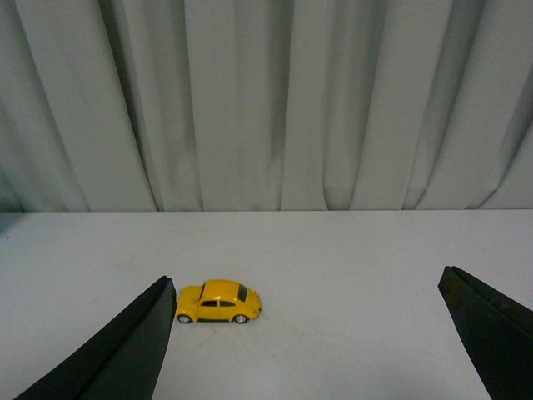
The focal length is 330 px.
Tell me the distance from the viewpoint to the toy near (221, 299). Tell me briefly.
Maybe 0.369m.
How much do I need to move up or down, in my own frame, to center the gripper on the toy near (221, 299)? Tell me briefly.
A correction of 0.207m down.
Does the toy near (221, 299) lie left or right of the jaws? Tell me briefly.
It's left for the toy near (221, 299).
